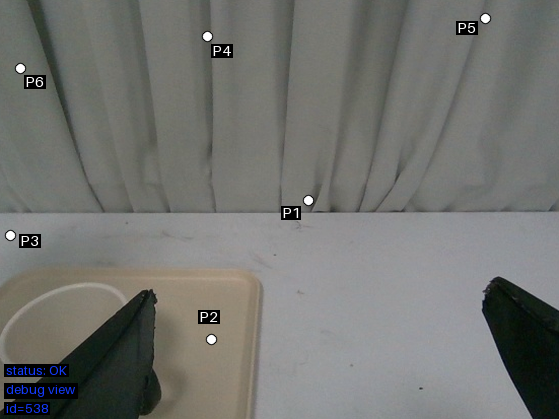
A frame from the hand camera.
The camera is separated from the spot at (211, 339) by 42.2 cm.
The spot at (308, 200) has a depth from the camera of 61.9 cm.
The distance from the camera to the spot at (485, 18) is 45.4 cm.
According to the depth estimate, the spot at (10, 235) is 59.5 cm from the camera.
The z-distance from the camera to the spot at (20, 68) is 48.4 cm.
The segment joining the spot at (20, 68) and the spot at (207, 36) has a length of 23.7 cm.
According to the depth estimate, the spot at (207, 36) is 46.8 cm from the camera.
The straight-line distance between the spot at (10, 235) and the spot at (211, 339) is 38.7 cm.
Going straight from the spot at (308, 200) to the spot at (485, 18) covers 32.3 cm.
